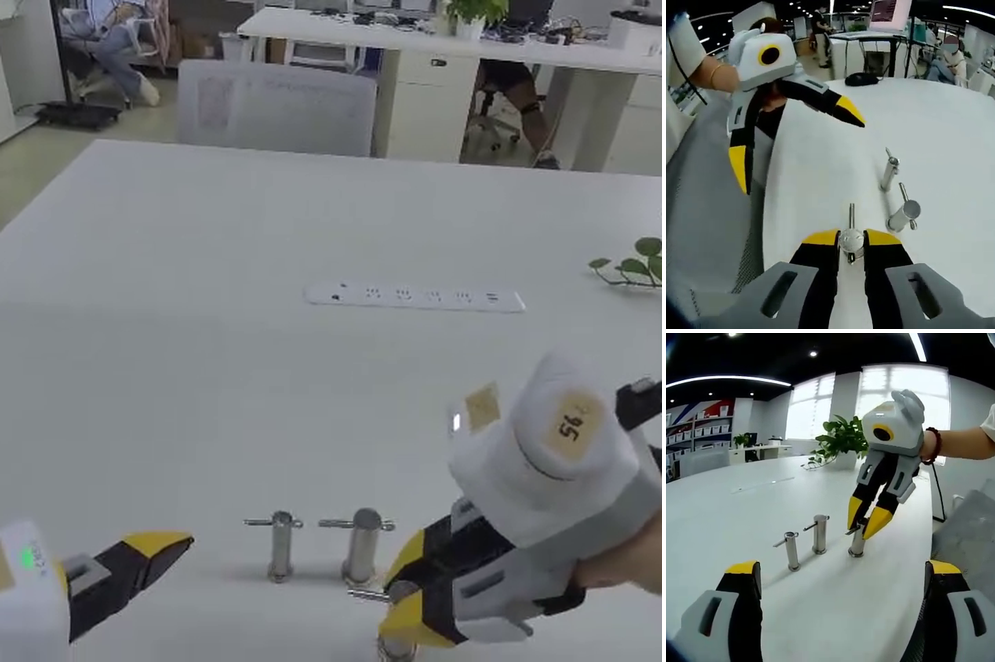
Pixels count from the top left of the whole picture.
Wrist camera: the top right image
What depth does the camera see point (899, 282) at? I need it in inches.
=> Close to 1.6 in.
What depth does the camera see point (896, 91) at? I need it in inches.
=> Close to 14.6 in.
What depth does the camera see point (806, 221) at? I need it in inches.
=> Close to 7.3 in.
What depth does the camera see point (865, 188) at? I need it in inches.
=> Close to 8.0 in.
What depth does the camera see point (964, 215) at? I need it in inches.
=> Close to 5.6 in.
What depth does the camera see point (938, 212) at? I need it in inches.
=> Close to 6.3 in.
